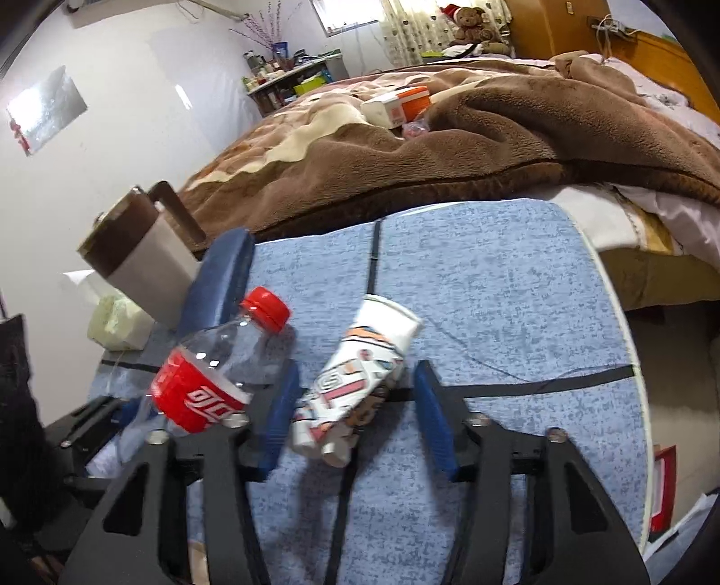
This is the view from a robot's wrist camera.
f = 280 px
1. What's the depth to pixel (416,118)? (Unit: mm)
Close to 462 mm.
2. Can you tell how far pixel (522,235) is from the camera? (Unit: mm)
It's about 161 mm away.
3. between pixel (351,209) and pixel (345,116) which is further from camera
Pixel (345,116) is more distant.
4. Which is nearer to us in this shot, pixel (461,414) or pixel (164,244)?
Should be pixel (461,414).
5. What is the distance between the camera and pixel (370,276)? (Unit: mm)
About 189 mm.
